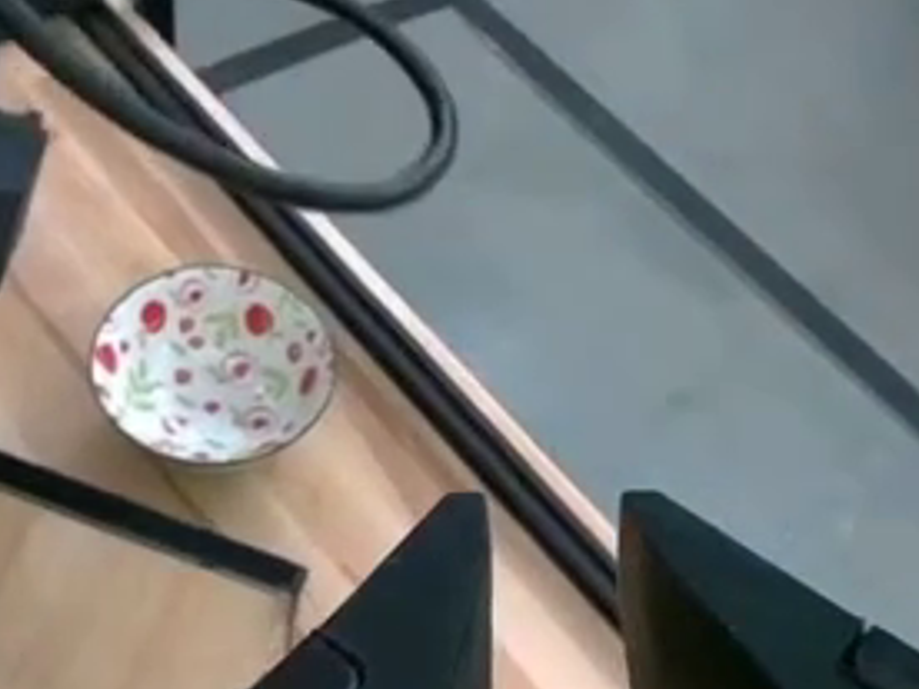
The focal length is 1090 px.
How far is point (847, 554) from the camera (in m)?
1.665
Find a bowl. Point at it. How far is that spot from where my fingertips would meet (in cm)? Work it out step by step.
Where the fingertips would meet: at (583, 556), depth ≈ 10.9 cm
Bowl: at (208, 357), depth ≈ 59.8 cm
Ahead = object depth - fingertip depth = 59.8 - 10.9 = 48.9 cm
Right of the fingertips ≈ -15.8 cm
Down from the fingertips ≈ -2.6 cm
Total distance = sqrt(ahead^2 + right^2 + down^2) = sqrt(48.9^2 + (-15.8)^2 + (-2.6)^2) = 51.5 cm
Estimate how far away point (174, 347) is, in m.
0.589
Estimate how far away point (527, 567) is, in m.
0.585
